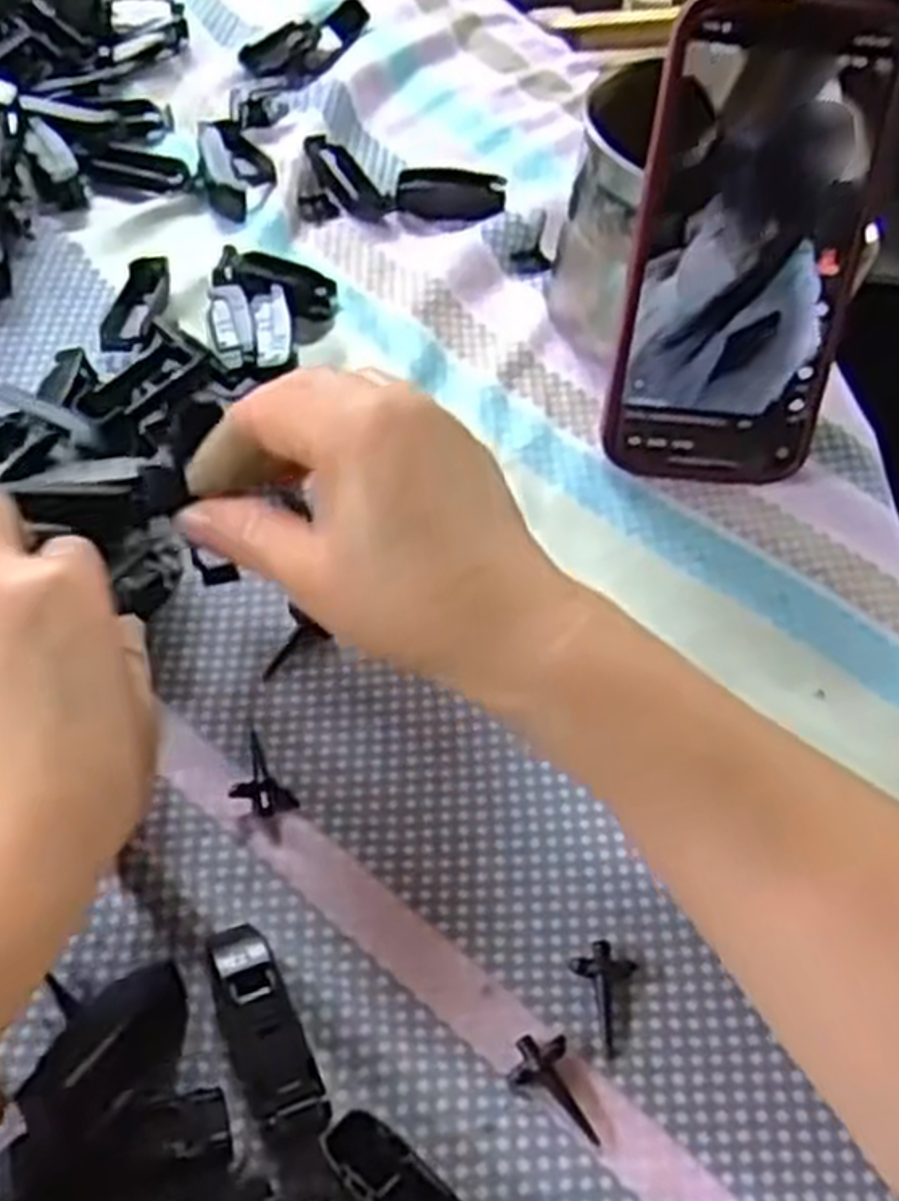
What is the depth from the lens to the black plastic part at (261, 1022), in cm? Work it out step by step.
Edges: (223, 932), (303, 1141)
Real span parallel to the image plane ≈ 5.7 cm
Span in the image = √((303 − 223)² + (1141 − 932)²) = 224 px
Focal length ≈ 1260 px
Distance = focal length × real span ÷ span in the image = 1260 × 5.7 ÷ 224 = 32.1 cm
